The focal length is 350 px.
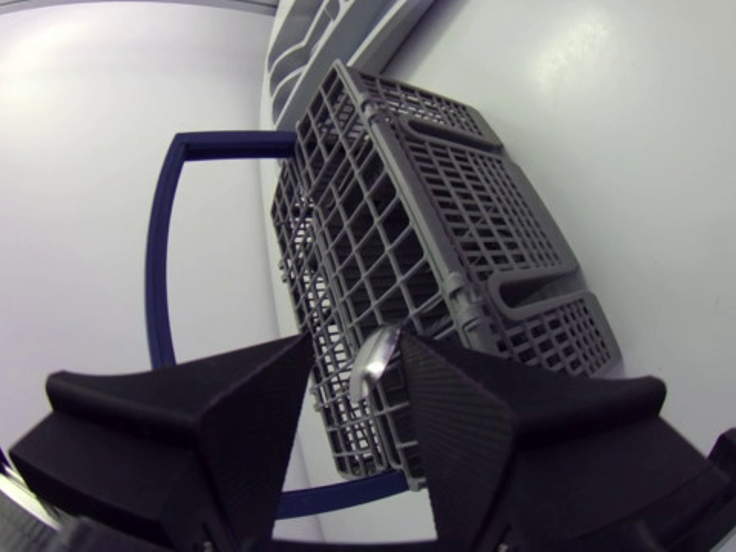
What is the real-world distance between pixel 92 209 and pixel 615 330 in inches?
32.64

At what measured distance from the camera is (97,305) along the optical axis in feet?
1.683

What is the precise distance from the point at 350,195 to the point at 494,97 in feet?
0.474

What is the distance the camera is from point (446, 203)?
0.142 meters

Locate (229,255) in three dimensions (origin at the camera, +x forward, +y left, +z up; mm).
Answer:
(691, 292, 41)

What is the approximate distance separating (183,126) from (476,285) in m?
0.857

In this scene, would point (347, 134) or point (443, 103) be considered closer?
point (347, 134)

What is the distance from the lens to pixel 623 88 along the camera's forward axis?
137 millimetres

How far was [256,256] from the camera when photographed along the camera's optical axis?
0.722 metres

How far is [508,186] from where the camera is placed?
18.2 centimetres

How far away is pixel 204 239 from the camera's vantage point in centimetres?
67.2

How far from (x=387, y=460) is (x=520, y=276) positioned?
0.344ft

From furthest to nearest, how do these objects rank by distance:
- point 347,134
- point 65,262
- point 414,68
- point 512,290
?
point 65,262 > point 414,68 > point 347,134 > point 512,290

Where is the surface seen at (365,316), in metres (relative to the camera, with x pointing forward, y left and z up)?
(0.165, 0.001, -0.019)

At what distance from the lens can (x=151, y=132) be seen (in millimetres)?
663

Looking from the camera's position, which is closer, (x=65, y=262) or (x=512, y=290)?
(x=512, y=290)

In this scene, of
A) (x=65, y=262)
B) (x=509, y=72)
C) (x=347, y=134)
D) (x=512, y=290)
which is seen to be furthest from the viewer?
(x=65, y=262)

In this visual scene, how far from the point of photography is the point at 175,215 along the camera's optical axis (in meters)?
0.650

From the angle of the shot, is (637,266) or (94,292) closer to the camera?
(637,266)

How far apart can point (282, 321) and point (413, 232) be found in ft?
1.854

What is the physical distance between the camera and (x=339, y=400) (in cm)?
19.1

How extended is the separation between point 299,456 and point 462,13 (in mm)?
743

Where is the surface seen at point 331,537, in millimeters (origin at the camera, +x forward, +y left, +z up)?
(538, 64, -515)
